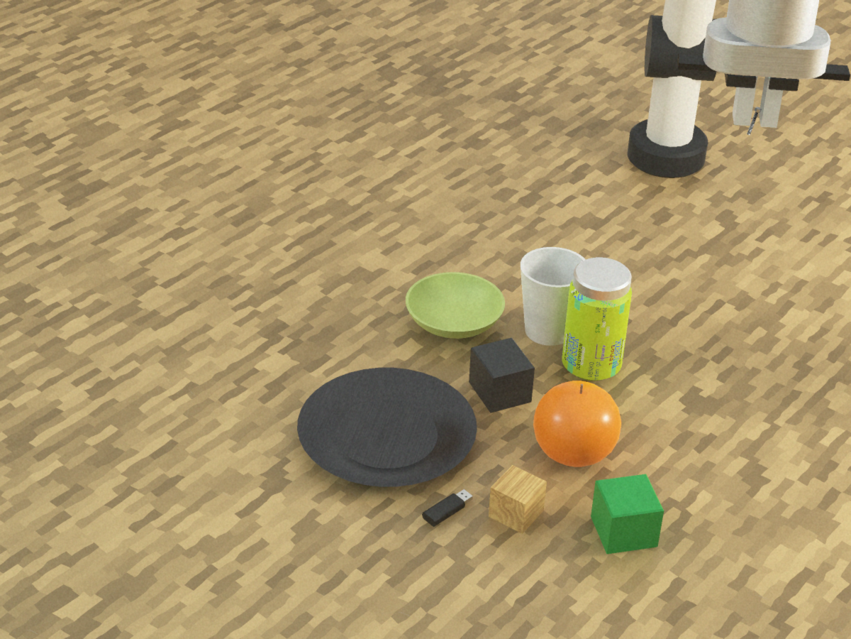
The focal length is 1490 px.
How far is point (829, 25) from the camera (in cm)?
218.4
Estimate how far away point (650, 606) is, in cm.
127.7
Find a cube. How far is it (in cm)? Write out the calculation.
Pixel: (517, 499)
Edge pixels: (504, 524), (529, 473)
Apparent size = √((529 − 504)² + (524 − 473)²) = 57 px
Real size ≈ 5.1 cm
Distance from the camera = focal length × real size ÷ apparent size = 1490 × 5.1 ÷ 57 = 133.3 cm
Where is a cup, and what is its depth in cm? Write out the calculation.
Pixel: (547, 292)
Edge pixels: (532, 339), (556, 247)
Apparent size = √((556 − 532)² + (339 − 247)²) = 95 px
Real size ≈ 10.0 cm
Distance from the camera = focal length × real size ÷ apparent size = 1490 × 10.0 ÷ 95 = 156.8 cm
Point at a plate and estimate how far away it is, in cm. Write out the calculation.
Pixel: (386, 427)
Edge pixels: (297, 427), (476, 427)
Apparent size = 476 − 297 = 179 px
Real size ≈ 17.2 cm
Distance from the camera = focal length × real size ÷ apparent size = 1490 × 17.2 ÷ 179 = 143.2 cm
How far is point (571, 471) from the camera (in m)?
1.408
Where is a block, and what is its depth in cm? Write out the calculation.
Pixel: (501, 375)
Edge pixels: (493, 342), (509, 407)
Apparent size = √((509 − 493)² + (407 − 342)²) = 67 px
Real size ≈ 6.6 cm
Distance from the camera = focal length × real size ÷ apparent size = 1490 × 6.6 ÷ 67 = 146.8 cm
